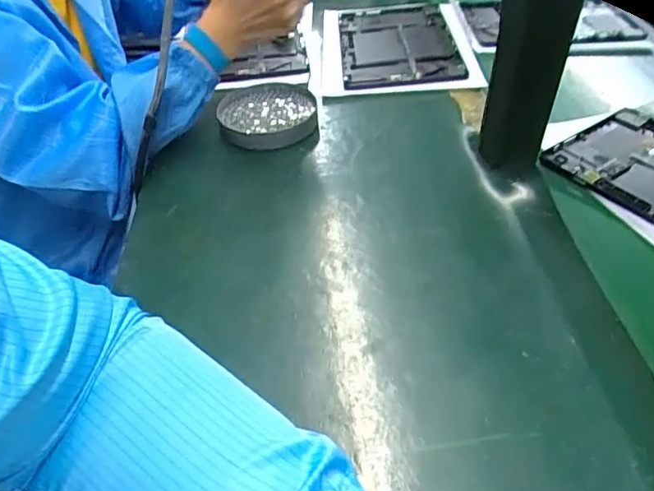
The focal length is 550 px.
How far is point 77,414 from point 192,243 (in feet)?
0.797

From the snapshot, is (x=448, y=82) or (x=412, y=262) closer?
(x=412, y=262)

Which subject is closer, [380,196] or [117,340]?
[117,340]

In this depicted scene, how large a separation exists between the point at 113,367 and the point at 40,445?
1.95 inches

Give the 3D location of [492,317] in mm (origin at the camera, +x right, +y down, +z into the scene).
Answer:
(126, 55, 421)

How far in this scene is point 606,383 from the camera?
1.225 ft

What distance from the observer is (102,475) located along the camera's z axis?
0.270 m

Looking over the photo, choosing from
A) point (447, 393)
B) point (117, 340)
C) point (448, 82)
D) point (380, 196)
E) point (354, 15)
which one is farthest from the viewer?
point (354, 15)

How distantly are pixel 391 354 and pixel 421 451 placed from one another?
74 mm

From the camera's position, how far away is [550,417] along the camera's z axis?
35.7 centimetres

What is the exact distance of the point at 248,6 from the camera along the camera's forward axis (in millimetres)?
564

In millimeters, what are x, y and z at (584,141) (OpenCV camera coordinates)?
(278, -112, 596)

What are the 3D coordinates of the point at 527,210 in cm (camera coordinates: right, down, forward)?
(18.3, -3.2, 50.4)

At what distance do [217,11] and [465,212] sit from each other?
0.347 meters

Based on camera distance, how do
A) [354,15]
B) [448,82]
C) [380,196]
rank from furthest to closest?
[354,15] → [448,82] → [380,196]

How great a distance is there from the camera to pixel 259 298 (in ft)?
1.477

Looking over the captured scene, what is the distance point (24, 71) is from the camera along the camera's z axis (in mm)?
528

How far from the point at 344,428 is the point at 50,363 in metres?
0.186

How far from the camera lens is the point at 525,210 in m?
0.506

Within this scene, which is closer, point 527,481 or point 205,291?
point 527,481

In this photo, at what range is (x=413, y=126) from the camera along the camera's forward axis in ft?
2.016

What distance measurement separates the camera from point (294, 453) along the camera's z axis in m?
0.280

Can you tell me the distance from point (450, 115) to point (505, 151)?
0.112 m
